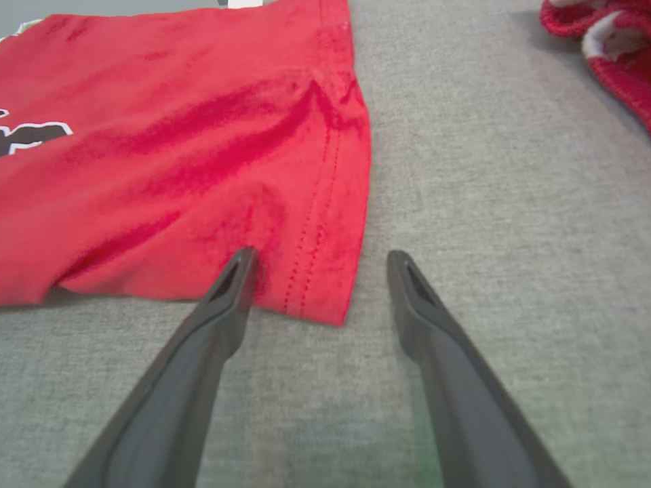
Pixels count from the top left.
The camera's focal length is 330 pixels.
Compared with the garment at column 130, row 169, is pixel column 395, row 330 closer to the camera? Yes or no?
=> yes
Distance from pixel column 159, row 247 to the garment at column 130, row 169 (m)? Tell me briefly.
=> They're about 0.043 meters apart.
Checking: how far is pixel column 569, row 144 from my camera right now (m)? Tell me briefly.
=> Its depth is about 0.120 meters.
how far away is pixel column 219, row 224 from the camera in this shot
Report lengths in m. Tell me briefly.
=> Looks like 0.116 meters.
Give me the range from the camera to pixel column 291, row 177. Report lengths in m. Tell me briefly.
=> Close to 0.122 meters.
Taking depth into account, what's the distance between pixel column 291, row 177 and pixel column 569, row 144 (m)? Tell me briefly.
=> Around 0.104 meters, point to point.
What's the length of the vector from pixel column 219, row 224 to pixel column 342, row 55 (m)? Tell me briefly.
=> 0.109 meters or so.
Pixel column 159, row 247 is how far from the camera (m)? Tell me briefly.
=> Close to 0.113 meters.
